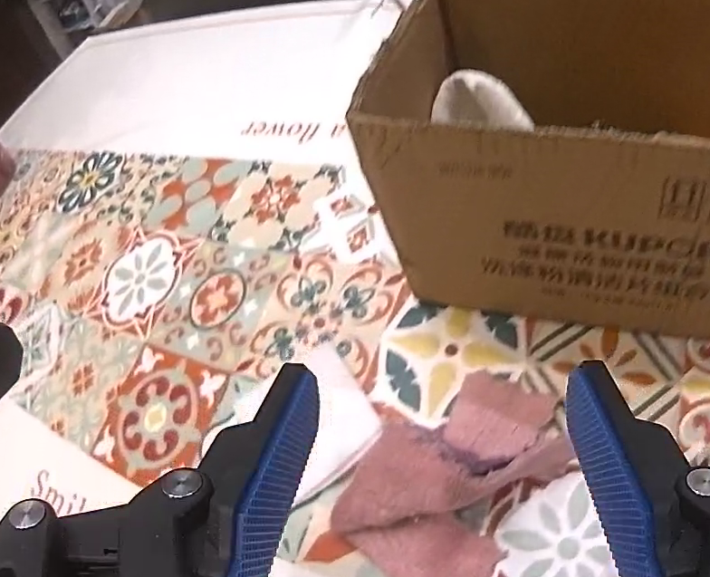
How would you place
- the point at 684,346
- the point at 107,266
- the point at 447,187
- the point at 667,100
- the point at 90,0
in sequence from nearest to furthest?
the point at 447,187, the point at 684,346, the point at 667,100, the point at 107,266, the point at 90,0

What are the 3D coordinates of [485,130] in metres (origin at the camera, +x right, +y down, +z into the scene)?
(0.050, -0.060, 0.204)

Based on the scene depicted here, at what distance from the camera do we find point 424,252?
0.968 feet

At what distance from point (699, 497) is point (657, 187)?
0.156m

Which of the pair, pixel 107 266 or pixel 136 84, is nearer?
pixel 107 266

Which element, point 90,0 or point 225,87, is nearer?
point 225,87

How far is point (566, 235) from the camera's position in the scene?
0.237m

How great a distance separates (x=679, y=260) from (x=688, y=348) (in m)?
0.083

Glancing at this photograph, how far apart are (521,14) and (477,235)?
0.481 feet

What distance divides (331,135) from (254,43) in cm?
25.6

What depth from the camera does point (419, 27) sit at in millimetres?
288

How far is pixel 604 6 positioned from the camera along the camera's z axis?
0.872 feet

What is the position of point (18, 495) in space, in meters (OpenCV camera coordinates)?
(-0.271, 0.168, 0.364)

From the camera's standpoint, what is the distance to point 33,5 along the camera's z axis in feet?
5.663

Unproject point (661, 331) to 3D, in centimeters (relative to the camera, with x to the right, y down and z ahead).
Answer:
(16.8, 2.7, 27.6)

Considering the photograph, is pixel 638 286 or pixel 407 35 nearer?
pixel 638 286

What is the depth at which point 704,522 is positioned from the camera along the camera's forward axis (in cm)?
6.5

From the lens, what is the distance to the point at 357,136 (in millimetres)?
239

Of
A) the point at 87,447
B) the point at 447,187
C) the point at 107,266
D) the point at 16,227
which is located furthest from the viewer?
the point at 16,227

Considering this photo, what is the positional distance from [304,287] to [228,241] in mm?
92

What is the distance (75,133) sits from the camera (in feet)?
2.191

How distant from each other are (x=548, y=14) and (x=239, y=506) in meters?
0.312

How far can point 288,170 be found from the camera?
0.470 meters
